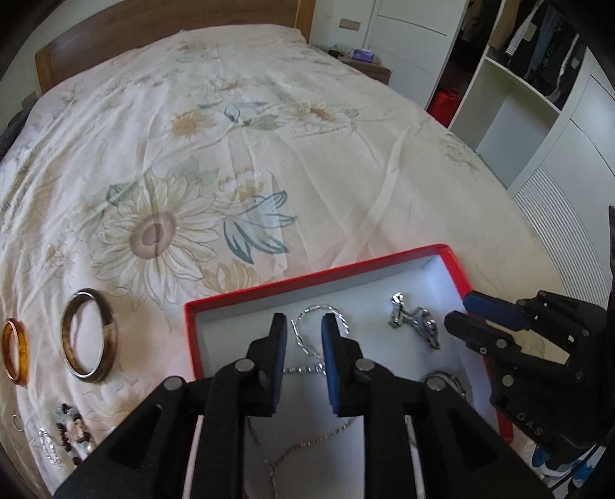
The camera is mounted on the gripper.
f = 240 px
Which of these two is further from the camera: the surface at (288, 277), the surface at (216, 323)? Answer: The surface at (288, 277)
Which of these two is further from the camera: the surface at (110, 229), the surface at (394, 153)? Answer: The surface at (394, 153)
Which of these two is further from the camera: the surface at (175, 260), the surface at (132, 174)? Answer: The surface at (132, 174)
